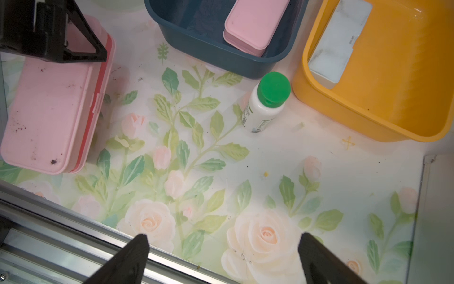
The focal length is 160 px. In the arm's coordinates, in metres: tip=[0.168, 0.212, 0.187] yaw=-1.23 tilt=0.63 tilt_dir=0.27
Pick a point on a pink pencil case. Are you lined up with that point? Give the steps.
Pink pencil case: at (254, 17)
Where the gripper would land, going straight down: (218, 199)
Offset right in the picture ≈ 0.063 m
Offset up in the picture ≈ 0.311 m
Picture right, in the arm's axes = (cos(yaw), sin(yaw)) = (cos(-1.23), sin(-1.23)) = (0.334, -0.942)
Picture up, in the arm's axes = (-sin(yaw), cos(yaw)) = (0.942, 0.334)
Move = offset right × picture right + offset up × picture up = 0.063 × (0.334, -0.942) + 0.311 × (0.942, 0.334) = (0.314, 0.045) m
Goal = tip + move = (0.168, 0.212) + (0.314, 0.045) = (0.482, 0.257) m
Length of the move = √(0.314² + 0.045²) = 0.317 m
Lined up (within 0.02 m)? 0.317 ≥ 0.02, so no
